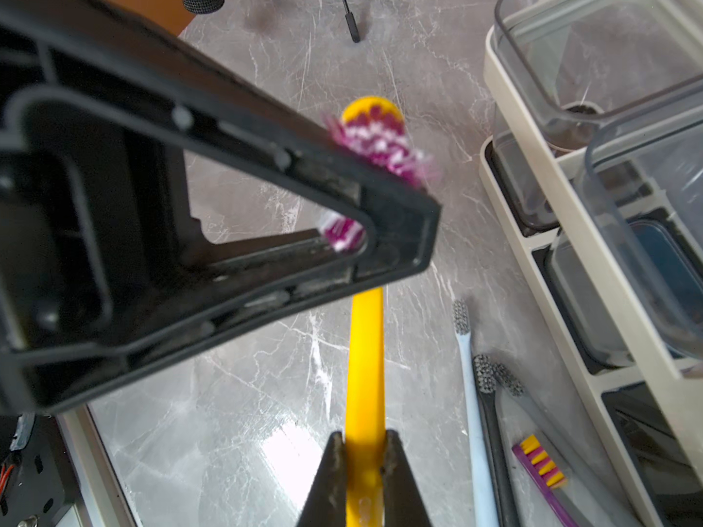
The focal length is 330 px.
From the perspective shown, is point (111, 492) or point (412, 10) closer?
point (111, 492)

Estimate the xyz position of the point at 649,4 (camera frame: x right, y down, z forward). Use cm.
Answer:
(12.8, -10.4, 13.5)

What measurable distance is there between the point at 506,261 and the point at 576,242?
0.09 meters

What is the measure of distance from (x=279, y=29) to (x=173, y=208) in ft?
1.25

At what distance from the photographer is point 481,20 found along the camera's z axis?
0.28m

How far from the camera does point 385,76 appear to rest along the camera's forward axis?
0.30 meters

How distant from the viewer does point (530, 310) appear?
198 mm

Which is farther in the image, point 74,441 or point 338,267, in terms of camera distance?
point 74,441

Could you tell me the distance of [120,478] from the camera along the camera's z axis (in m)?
0.26

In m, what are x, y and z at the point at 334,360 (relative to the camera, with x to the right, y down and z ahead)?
(-0.012, 0.063, 0.231)

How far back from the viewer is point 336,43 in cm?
33.5

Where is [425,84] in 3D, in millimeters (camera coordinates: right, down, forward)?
(65, -144, 280)

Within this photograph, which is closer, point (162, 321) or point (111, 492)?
point (162, 321)

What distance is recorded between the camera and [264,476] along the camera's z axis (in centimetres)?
22.2

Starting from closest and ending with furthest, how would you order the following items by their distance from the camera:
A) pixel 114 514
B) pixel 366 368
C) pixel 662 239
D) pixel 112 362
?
pixel 112 362 → pixel 366 368 → pixel 662 239 → pixel 114 514

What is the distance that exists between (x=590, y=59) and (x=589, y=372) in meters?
0.21

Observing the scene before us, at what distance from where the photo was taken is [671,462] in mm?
144

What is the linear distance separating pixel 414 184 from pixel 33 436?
1.296 ft

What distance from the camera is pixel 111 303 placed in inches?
2.52

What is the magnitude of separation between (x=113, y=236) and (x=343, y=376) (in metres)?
0.18

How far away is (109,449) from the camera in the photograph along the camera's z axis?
0.27 meters

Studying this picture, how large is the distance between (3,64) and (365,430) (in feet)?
0.30

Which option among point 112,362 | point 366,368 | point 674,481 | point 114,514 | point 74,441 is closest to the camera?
point 112,362
